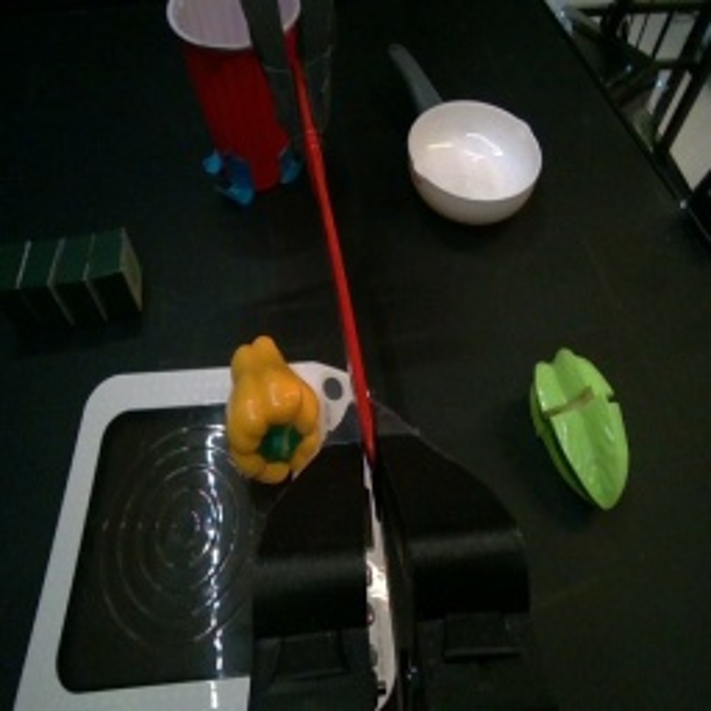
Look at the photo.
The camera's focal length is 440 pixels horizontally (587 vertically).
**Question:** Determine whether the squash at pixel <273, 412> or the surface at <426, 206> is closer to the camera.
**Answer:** the squash at pixel <273, 412>

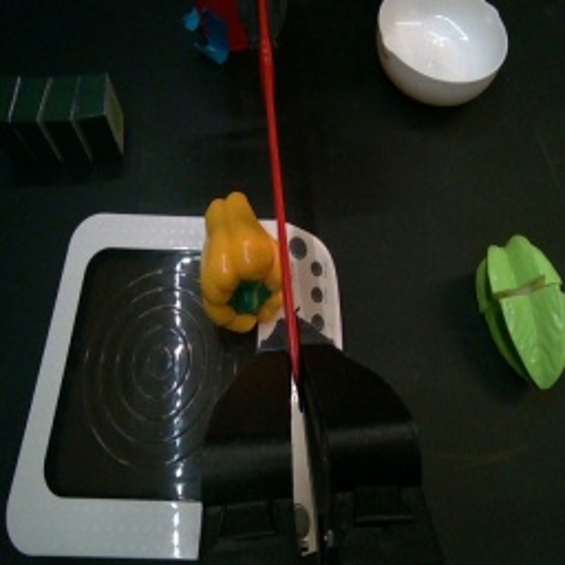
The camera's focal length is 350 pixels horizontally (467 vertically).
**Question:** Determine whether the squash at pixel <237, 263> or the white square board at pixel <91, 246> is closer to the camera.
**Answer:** the squash

